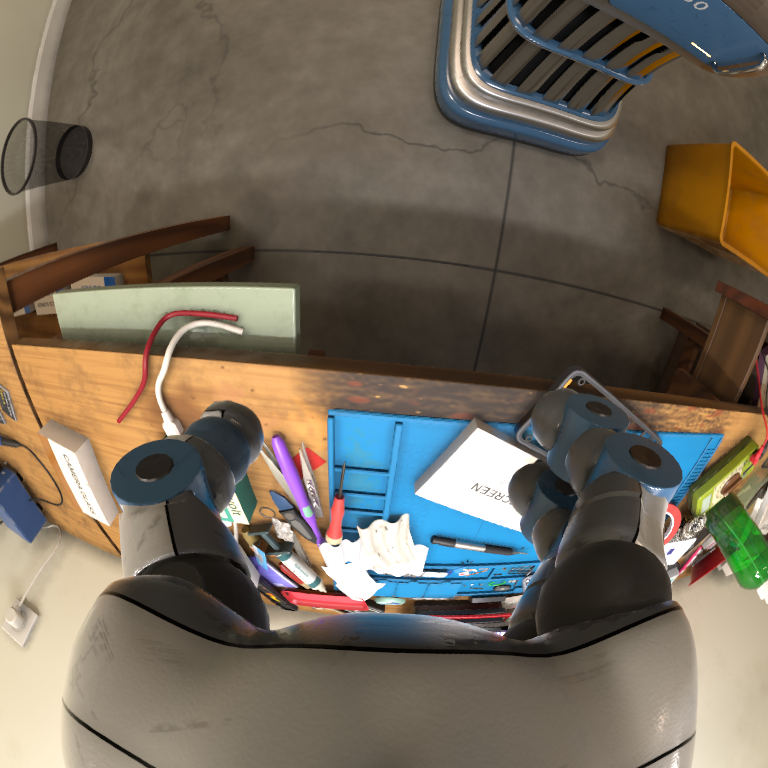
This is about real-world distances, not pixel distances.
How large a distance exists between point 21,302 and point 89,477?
0.834ft

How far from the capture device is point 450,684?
2.3 centimetres

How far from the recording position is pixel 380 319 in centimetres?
99.8

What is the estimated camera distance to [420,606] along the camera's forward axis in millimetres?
411

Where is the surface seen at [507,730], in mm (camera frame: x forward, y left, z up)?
(18, -11, -31)

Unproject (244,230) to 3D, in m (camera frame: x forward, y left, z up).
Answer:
(0.864, 0.408, 0.449)

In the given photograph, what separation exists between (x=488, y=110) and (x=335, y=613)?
1.028 meters

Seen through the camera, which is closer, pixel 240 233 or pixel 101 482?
pixel 101 482

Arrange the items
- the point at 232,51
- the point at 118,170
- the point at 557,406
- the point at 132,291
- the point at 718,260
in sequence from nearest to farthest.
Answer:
the point at 557,406
the point at 132,291
the point at 232,51
the point at 118,170
the point at 718,260

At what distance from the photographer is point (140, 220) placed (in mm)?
826

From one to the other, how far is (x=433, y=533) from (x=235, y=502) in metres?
0.199

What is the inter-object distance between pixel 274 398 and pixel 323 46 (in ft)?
3.234

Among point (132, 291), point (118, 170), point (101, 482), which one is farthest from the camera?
point (118, 170)

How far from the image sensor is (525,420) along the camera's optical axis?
24.1 centimetres

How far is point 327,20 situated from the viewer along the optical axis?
1.745 feet

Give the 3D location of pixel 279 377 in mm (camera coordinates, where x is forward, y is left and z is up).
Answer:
(241, 77, 5)

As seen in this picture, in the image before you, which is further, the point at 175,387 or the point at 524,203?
the point at 524,203

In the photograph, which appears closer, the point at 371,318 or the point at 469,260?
the point at 469,260

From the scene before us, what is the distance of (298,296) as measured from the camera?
26.0cm

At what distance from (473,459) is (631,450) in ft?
0.631

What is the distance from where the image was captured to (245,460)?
9.6 centimetres

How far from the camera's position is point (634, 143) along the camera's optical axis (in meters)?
0.647

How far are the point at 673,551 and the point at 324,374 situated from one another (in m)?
0.545
